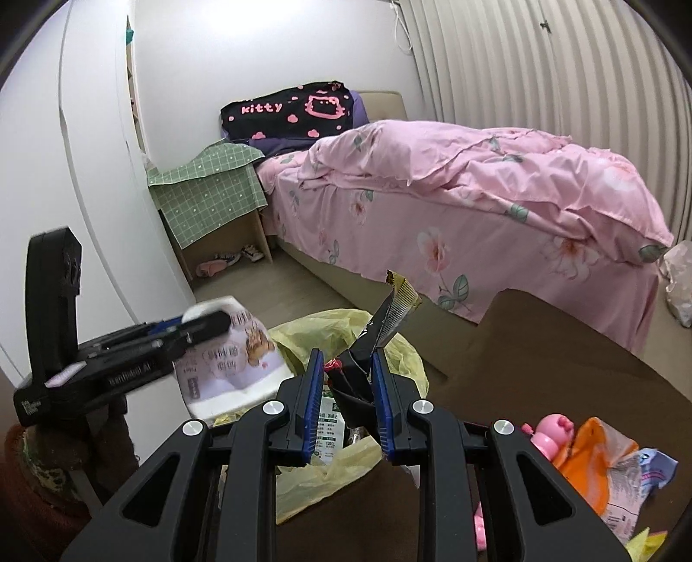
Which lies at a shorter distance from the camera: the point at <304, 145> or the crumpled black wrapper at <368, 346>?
crumpled black wrapper at <368, 346>
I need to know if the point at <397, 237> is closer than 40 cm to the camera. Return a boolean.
false
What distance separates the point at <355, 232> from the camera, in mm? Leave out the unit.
864
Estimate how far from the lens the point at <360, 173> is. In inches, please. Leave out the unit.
28.2
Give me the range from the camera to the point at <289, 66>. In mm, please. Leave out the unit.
1475
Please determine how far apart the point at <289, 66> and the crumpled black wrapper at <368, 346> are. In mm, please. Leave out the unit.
2241
